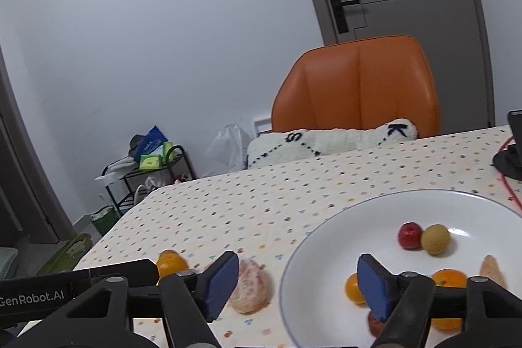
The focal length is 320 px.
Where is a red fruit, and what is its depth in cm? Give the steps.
Location: (410, 232)
Edge pixels: (407, 249), (411, 222)
Size in pixels = sqrt((411 - 407)^2 + (249 - 222)^2) = 27 px
True size ≈ 2.4 cm
Depth = focal length * true size / size in pixels = 320 * 2.4 / 27 = 28.4 cm
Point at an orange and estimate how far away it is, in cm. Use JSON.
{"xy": [446, 277], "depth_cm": 19.3}
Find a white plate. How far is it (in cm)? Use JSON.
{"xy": [319, 316], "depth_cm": 23.0}
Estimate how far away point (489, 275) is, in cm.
18.5
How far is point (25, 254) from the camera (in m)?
2.336
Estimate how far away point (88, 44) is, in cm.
173.1
